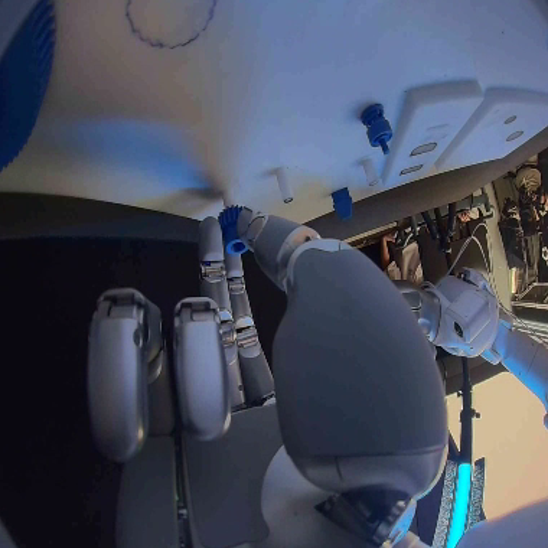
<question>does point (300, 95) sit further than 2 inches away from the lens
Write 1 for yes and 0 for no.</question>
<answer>1</answer>
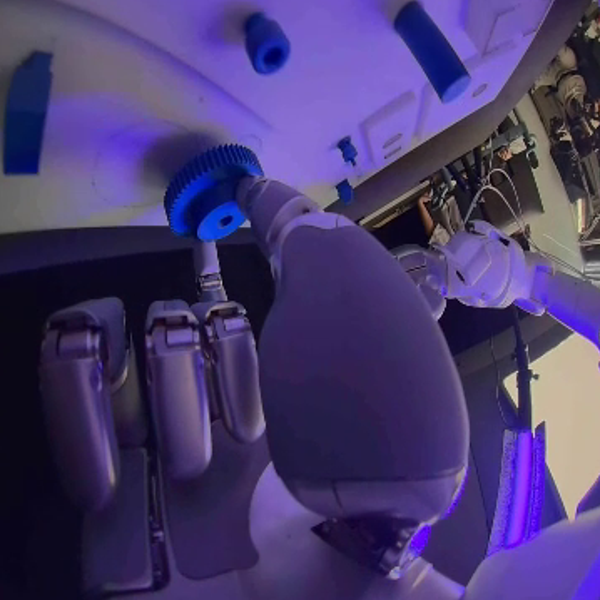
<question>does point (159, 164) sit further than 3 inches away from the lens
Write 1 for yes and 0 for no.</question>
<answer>1</answer>
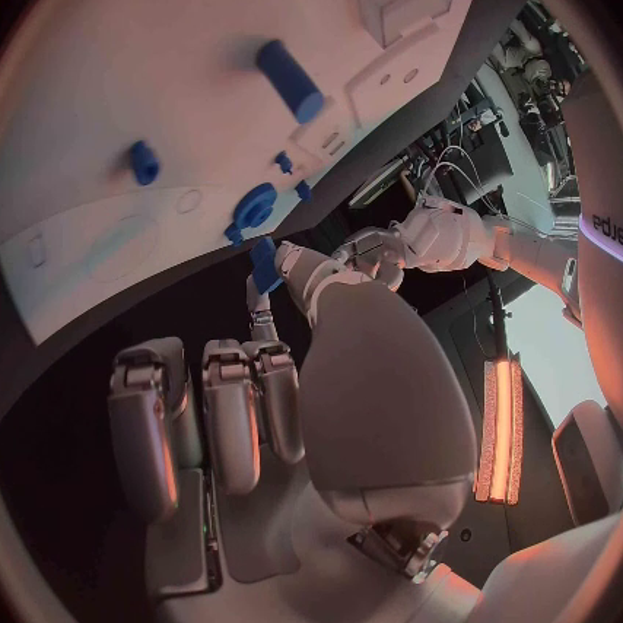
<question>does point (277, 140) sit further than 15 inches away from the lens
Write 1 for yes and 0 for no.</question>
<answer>0</answer>
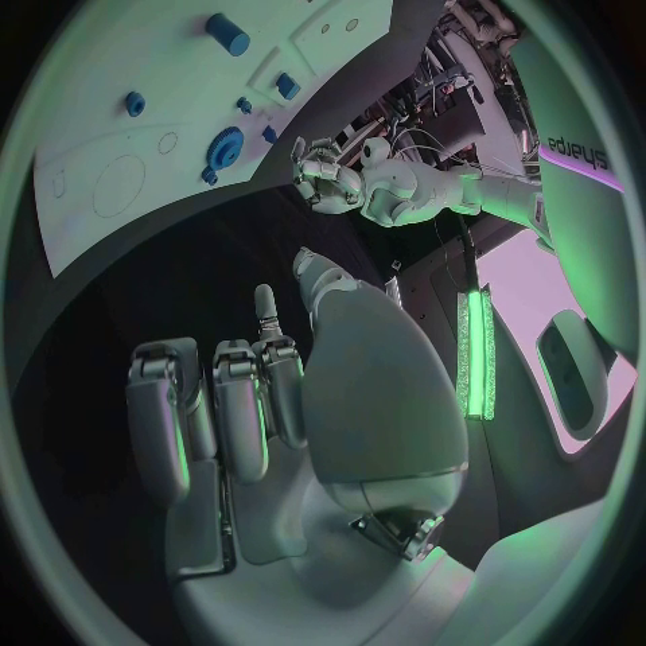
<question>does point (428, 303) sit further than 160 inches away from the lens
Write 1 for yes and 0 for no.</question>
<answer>0</answer>
